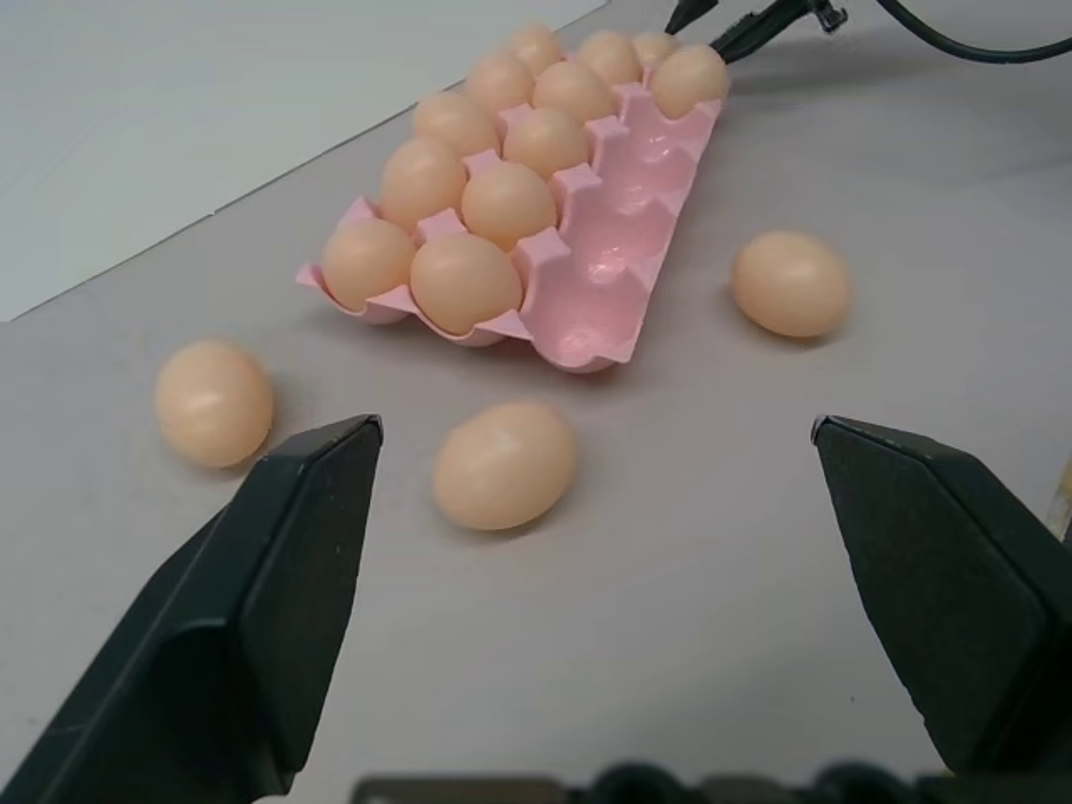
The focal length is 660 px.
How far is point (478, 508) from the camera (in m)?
0.20
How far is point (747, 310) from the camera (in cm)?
26.2
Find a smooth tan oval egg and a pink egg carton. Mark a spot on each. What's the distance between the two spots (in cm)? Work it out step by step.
Smooth tan oval egg: at (508, 464), depth ≈ 19.6 cm
Pink egg carton: at (590, 268), depth ≈ 26.8 cm
Gap in the image plane ≈ 7.9 cm
Depth gap = 26.8 − 19.6 = 7.2 cm
Distance = √(gap in the image plane² + depth gap²) = √(7.9² + 7.2²) = 10.7 cm
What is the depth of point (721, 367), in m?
0.25
